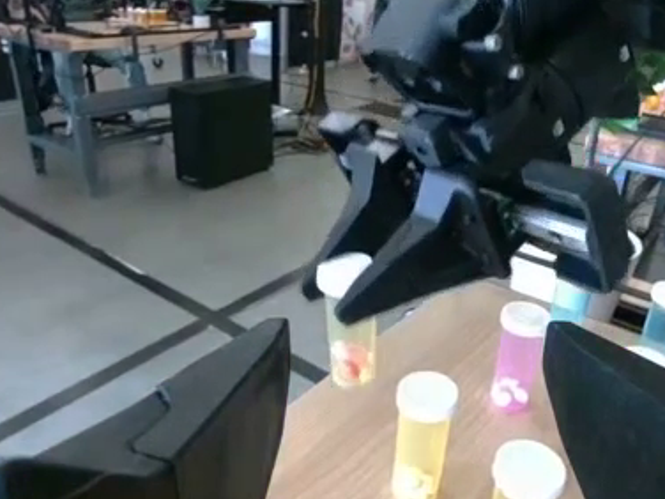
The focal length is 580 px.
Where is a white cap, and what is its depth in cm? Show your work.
Location: (527, 468)
Endpoints: (495, 465), (565, 482)
Size in the image = √((565 - 495)² + (482 - 465)²) = 72 px
Actual size ≈ 2.6 cm
Depth = focal length × actual size / size in the image = 580 × 2.6 / 72 = 20.9 cm
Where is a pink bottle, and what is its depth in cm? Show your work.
Location: (524, 317)
Endpoints: (512, 413), (527, 303)
Size in the image = √((527 - 512)² + (413 - 303)²) = 111 px
Actual size ≈ 6.5 cm
Depth = focal length × actual size / size in the image = 580 × 6.5 / 111 = 34.0 cm
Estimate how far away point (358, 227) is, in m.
0.303
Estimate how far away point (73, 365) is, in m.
1.894
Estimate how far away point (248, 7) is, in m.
3.981
